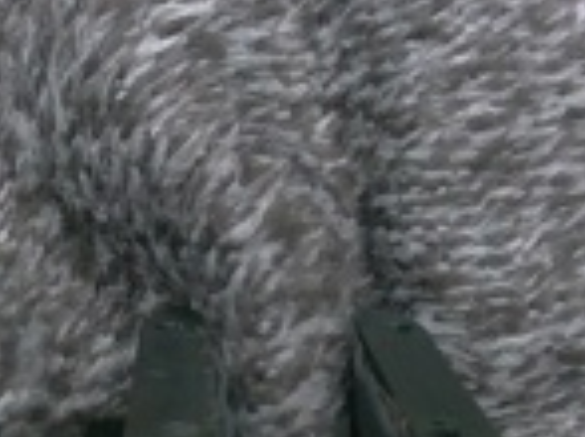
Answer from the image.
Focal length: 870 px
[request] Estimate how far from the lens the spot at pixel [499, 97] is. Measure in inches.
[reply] Maybe 4 inches.
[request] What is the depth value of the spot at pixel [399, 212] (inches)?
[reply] Close to 4 inches.
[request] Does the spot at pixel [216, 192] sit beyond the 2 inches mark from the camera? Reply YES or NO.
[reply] YES
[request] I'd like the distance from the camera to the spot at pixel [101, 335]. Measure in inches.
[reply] 4 inches from the camera.
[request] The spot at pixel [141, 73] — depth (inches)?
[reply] Roughly 4 inches from the viewpoint.
